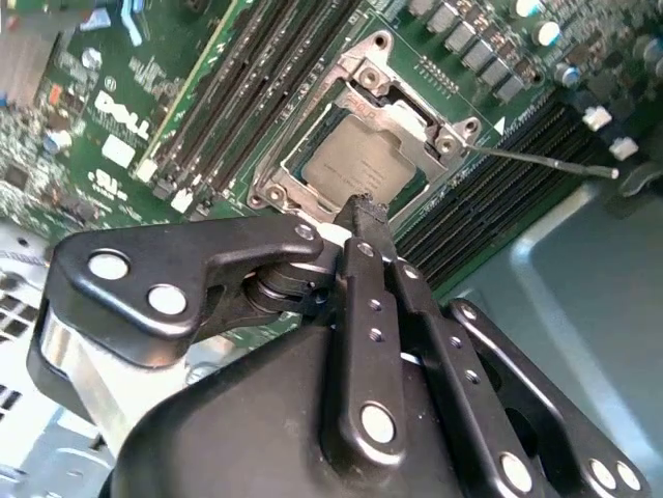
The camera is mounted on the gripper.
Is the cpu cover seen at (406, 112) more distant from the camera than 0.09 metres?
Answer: Yes
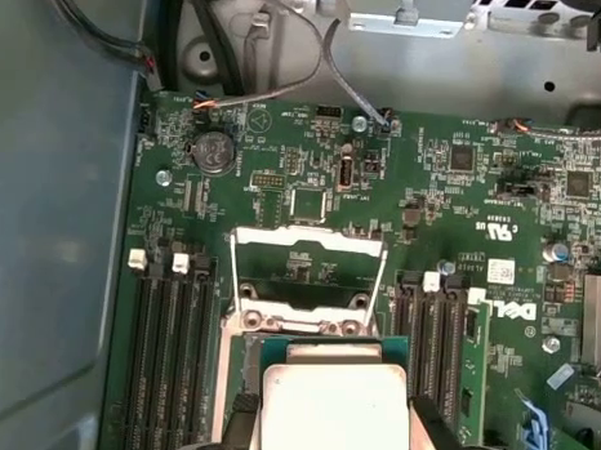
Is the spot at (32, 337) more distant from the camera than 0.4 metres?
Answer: No
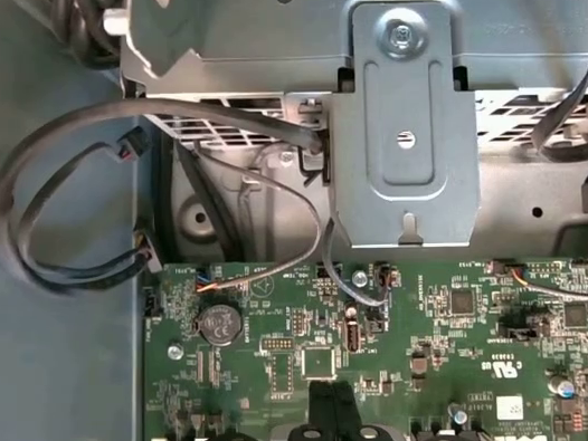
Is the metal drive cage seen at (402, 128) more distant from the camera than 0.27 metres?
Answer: No
